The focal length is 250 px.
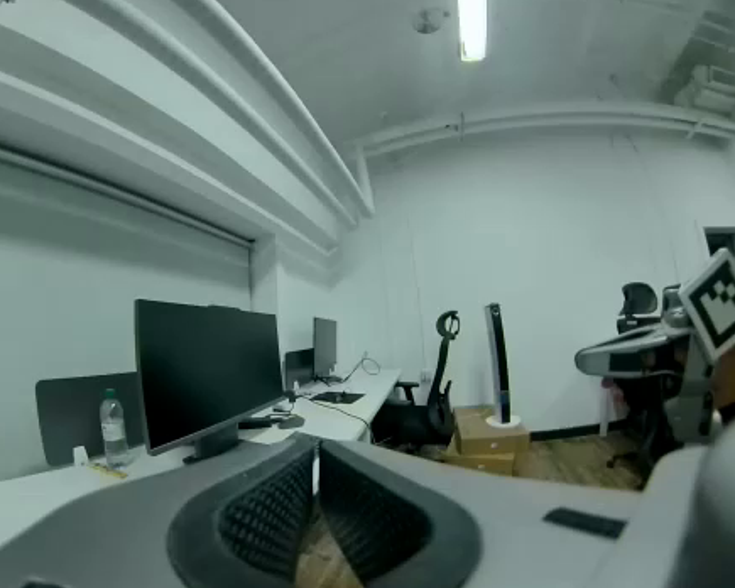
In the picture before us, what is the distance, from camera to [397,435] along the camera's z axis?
5.096 feet

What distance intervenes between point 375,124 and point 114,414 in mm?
3016

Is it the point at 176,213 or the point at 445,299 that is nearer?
the point at 176,213

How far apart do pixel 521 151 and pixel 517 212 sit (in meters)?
0.69

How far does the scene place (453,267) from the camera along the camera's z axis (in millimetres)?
2410

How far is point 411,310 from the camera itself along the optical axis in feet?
8.09

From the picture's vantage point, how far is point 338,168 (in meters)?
1.41

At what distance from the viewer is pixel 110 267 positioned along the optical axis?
72.7 centimetres

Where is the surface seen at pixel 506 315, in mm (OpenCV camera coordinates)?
(1252, 174, 2238)

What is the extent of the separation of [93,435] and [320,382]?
148.0 centimetres

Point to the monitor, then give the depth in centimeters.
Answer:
(206, 374), 53.6 centimeters

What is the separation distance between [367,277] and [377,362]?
851mm

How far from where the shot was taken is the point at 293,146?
204.2 cm

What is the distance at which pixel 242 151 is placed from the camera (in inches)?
48.34

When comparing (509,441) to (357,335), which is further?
(357,335)

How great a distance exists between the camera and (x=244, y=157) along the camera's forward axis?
123.4 cm

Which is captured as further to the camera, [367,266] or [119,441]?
[367,266]

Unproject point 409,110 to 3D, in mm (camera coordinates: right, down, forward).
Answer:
(485, -1841, 2339)
